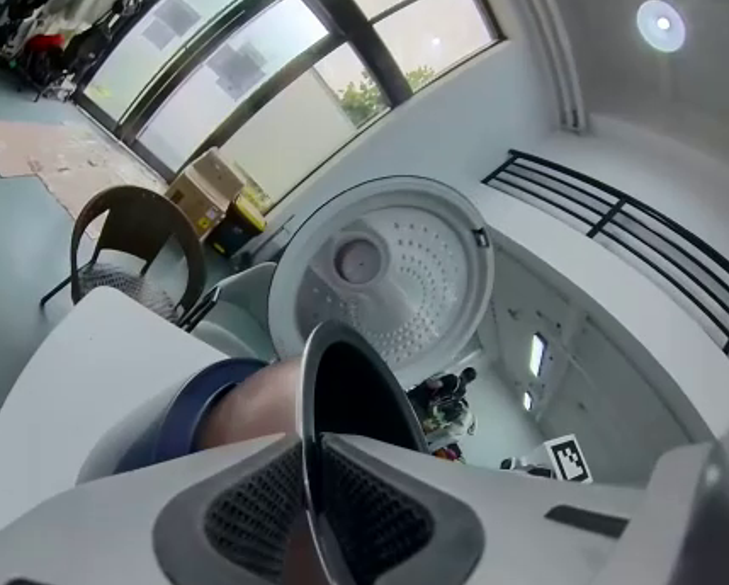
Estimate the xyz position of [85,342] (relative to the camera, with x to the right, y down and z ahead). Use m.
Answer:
(-0.452, 0.077, 0.271)

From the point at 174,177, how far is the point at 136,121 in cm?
85.4

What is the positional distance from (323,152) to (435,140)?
153.1 cm

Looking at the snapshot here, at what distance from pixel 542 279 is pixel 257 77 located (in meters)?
4.287

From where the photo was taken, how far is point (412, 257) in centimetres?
33.4

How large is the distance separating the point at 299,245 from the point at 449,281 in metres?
0.206

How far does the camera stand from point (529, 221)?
2773mm

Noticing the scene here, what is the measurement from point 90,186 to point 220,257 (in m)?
1.552

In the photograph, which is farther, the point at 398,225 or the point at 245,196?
the point at 245,196

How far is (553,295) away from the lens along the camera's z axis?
3.180 meters

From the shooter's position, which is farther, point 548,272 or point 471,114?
point 471,114

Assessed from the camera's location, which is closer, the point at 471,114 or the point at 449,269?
the point at 449,269

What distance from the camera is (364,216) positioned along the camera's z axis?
295 mm

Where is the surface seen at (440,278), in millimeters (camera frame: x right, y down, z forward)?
(103, -20, 354)

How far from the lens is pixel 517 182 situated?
354.0 cm

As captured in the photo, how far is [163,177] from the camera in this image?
2539mm

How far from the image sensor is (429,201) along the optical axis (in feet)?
0.989

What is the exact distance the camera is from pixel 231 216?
8.555 feet

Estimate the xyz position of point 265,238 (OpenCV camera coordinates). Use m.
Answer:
(-1.163, -0.662, 2.937)

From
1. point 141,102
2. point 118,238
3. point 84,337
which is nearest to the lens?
point 84,337

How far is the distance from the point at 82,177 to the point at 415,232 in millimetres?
2733

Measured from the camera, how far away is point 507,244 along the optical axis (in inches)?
115.78

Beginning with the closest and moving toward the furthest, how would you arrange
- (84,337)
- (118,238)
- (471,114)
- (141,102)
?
(84,337) → (118,238) → (141,102) → (471,114)
